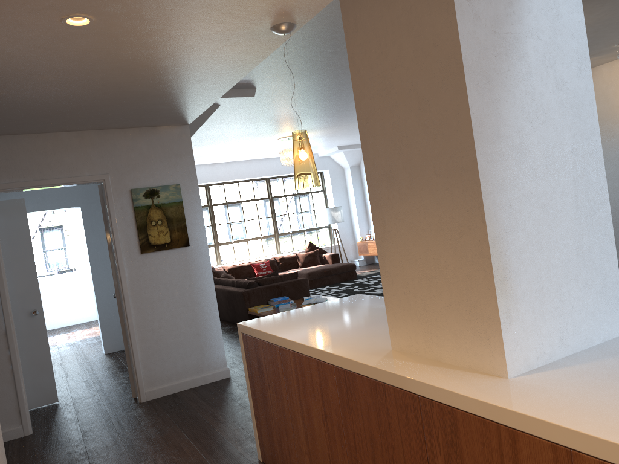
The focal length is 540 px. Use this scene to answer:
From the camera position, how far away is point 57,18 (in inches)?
95.4

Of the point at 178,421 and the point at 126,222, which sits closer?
the point at 178,421

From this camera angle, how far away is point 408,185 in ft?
6.30

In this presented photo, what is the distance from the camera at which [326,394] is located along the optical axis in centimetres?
236

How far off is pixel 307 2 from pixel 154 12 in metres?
0.75

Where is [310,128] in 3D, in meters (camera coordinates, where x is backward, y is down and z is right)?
(-9.53, -1.84, 0.02)

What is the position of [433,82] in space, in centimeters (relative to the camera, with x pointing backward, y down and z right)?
(-173, -48, 40)

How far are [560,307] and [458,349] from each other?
357 millimetres

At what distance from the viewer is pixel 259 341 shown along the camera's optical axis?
9.84 ft

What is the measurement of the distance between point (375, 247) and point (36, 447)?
9594 millimetres

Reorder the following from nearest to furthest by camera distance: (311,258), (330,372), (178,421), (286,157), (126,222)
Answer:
(330,372) < (178,421) < (126,222) < (286,157) < (311,258)

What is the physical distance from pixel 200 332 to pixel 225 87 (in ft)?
7.80

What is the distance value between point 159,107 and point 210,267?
1.65 meters

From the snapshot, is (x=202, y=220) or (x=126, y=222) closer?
(x=126, y=222)

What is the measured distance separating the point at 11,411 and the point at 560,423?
4495 mm

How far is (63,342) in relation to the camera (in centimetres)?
890

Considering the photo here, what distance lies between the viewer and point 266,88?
6234mm

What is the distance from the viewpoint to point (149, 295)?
4966 mm

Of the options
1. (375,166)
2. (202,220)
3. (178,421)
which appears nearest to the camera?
(375,166)

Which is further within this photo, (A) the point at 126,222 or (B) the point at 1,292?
(A) the point at 126,222

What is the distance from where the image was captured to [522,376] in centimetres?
164

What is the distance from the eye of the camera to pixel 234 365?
5678mm

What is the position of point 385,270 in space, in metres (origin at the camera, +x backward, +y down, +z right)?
(-2.12, 0.15, 0.30)
